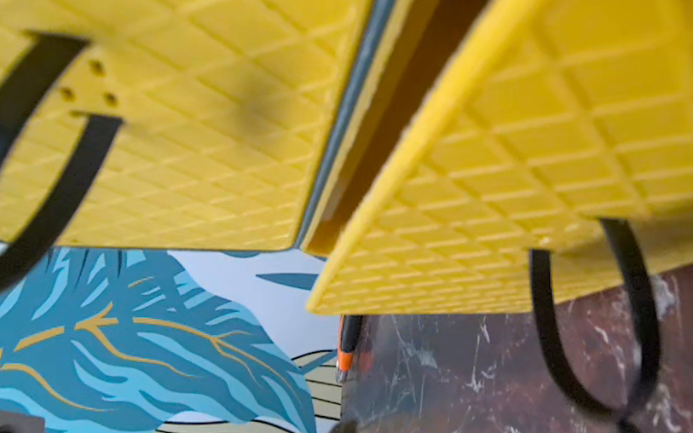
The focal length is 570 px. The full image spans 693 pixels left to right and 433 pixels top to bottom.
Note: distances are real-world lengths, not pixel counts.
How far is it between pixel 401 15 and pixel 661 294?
9.9 cm

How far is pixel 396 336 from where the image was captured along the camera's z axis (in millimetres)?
382

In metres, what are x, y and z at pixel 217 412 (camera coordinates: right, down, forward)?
(-0.117, 0.177, 0.653)

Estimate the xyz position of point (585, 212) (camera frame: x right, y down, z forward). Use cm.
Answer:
(3.5, 0.0, 7.9)

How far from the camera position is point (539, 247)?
0.311 ft

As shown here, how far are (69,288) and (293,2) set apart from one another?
0.653 meters

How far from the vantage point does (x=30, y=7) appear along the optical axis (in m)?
0.071

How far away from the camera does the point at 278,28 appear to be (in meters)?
0.069

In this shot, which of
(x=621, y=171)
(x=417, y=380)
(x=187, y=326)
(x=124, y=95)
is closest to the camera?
(x=621, y=171)

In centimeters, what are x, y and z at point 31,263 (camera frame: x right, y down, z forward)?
(-4.1, 0.5, 9.3)

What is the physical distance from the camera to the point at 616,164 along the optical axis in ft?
0.209

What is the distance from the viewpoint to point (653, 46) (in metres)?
0.043

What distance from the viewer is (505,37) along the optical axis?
0.146 feet

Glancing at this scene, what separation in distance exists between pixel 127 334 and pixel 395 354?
36.4cm

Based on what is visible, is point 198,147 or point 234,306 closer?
point 198,147

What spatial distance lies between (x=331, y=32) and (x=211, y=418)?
2.066 ft

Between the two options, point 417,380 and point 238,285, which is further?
point 238,285

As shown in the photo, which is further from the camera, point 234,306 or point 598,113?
point 234,306

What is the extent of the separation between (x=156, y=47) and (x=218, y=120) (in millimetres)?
20

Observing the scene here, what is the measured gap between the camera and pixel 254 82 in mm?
81

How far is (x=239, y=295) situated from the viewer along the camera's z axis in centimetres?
68.0

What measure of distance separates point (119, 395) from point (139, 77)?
614 millimetres

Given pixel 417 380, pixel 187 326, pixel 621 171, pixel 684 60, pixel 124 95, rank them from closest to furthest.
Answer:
pixel 684 60, pixel 621 171, pixel 124 95, pixel 417 380, pixel 187 326
